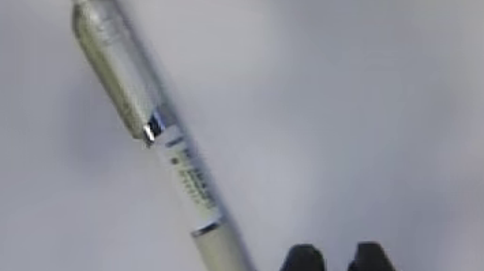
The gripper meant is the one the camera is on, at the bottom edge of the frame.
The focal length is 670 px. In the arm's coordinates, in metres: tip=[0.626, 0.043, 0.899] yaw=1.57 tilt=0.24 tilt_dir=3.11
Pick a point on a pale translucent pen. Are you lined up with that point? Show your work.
Pale translucent pen: at (115, 55)
Where the gripper would land: (322, 143)
Gap right in the picture: about -0.067 m
Gap up in the picture: about 0.030 m
Picture right, in the arm's axes = (cos(yaw), sin(yaw)) = (cos(1.57), sin(1.57)) = (0.001, 1.000)
Picture up, in the arm's axes = (-sin(yaw), cos(yaw)) = (-1.000, 0.001)
Move = gap right * picture right + gap up * picture up = -0.067 * (0.001, 1.000) + 0.030 * (-1.000, 0.001) = (-0.030, -0.067) m
Goal = tip + move = (0.626, 0.043) + (-0.030, -0.067) = (0.596, -0.024) m
Distance to move = sqrt((-0.030)^2 + (-0.067)^2) = 0.073 m
Lined up (within 0.02 m)? 0.073 >= 0.02, so no
